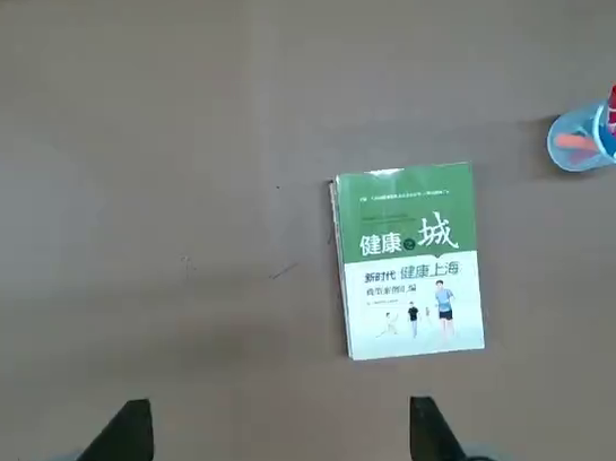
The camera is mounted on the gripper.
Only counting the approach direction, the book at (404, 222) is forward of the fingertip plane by 16.0 in.
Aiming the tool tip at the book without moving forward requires 5.0 in right and 1.6 in up.
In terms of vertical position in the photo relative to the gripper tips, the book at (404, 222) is further up.
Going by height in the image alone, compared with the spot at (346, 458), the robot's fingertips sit higher.
